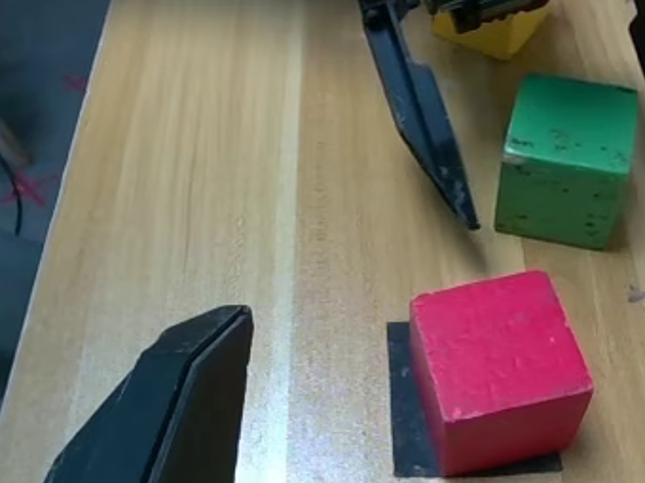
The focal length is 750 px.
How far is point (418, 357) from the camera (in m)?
0.217
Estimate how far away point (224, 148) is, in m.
0.302
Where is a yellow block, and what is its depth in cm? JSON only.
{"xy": [497, 38], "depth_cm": 32.0}
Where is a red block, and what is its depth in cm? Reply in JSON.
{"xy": [497, 360], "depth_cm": 19.8}
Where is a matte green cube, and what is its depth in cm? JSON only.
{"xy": [570, 146], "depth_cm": 24.3}
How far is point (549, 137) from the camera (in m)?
0.245
